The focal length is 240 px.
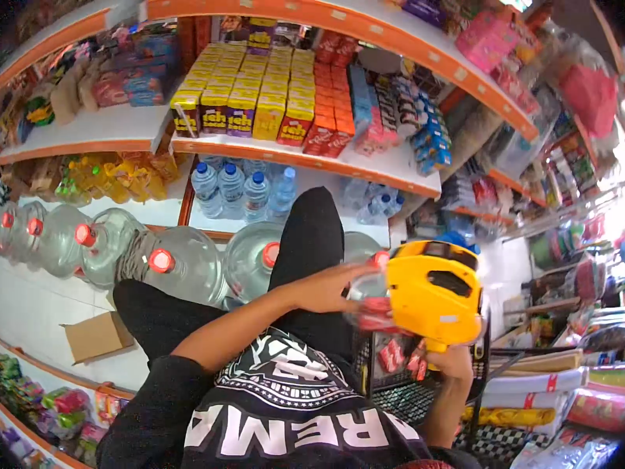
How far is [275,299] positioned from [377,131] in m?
0.531

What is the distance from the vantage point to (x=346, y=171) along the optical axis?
0.661 metres

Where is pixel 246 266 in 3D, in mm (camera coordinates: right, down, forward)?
(-199, 96, 704)

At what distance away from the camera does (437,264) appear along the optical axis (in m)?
0.237

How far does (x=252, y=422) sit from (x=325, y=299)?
8.18 inches

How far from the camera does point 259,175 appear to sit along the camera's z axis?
2.128 ft

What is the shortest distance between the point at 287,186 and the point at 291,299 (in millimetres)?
488

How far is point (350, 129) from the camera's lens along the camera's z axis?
21.23 inches

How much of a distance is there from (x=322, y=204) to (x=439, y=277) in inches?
13.20

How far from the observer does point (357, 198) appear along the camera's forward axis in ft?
3.305

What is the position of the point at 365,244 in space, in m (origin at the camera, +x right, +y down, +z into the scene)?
(0.196, 0.035, 0.866)

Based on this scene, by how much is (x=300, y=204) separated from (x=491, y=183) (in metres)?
1.132

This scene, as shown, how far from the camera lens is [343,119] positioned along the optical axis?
0.544m

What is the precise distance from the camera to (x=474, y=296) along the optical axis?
22.2 centimetres

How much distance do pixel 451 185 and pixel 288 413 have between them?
1055mm

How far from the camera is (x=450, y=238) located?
114.3 centimetres

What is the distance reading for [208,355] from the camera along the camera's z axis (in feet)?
0.976

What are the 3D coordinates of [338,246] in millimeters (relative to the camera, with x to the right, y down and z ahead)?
(57, 27, 533)
